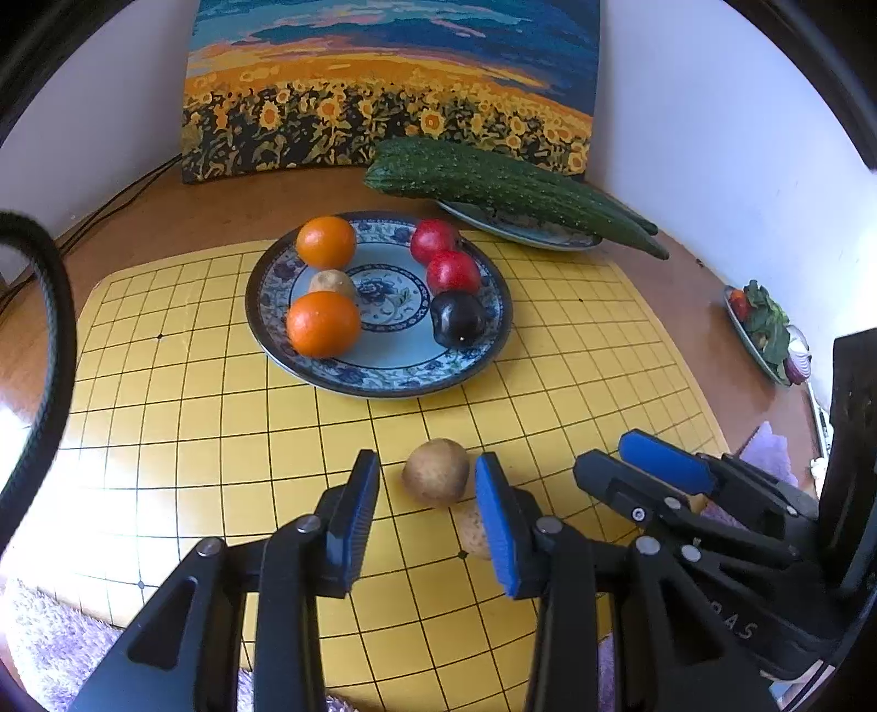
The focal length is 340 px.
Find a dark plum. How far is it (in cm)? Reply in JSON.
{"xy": [459, 317], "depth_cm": 15.6}
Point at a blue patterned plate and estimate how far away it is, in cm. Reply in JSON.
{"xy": [385, 374], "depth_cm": 15.5}
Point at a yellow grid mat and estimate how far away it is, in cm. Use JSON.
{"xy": [576, 356], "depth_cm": 19.3}
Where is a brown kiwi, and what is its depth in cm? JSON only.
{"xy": [436, 478], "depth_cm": 11.3}
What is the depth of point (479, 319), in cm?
16.0
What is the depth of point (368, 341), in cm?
16.6
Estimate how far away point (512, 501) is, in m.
0.086
